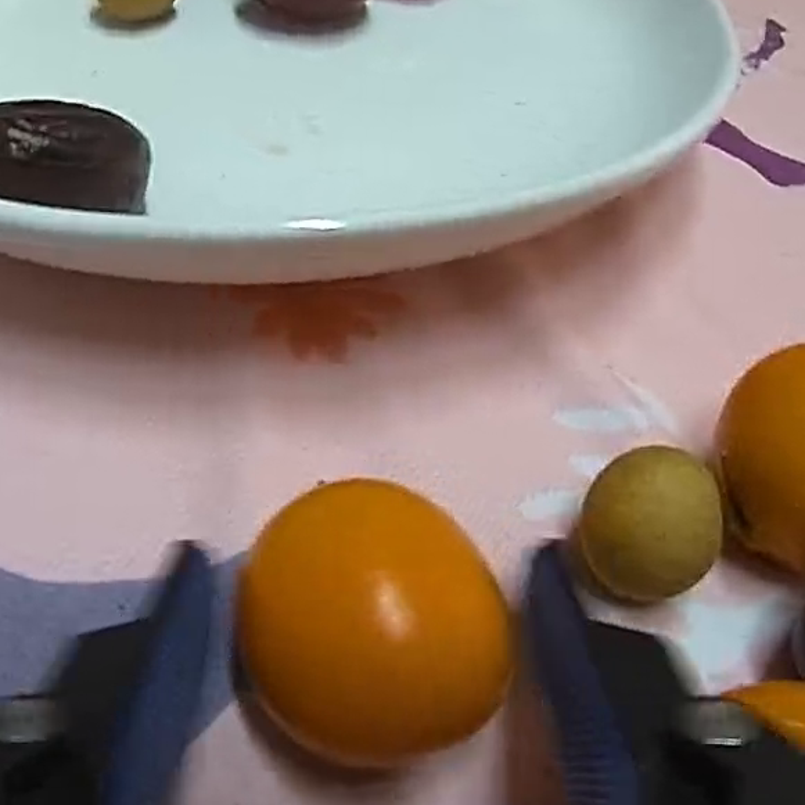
### Before grasping, the arm should get the dark date at [49, 154] into the image centre. Should the camera yaw left or right?
A) right
B) left
B)

### A tight bounding box around the orange at [374, 622] must grow to also include the dark date at [49, 154]. Which side edge has to be pushed outward, the right or left one?
A) left
B) right
A)

### In a Cartesian frame with y pointing up over the image, would subtracting the y of the dark date at [49, 154] from the y of the small yellow fruit at [647, 525] give a positive or negative number?
A) positive
B) negative
B)

### Which would survive longer if the image were gradually cropped from the left: the small yellow fruit at [647, 525] or the orange at [374, 622]?
A) the small yellow fruit
B) the orange
A)

### Swinging the camera right or left: which one points it more away from the small yellow fruit at [647, 525]?
A) right
B) left
B)

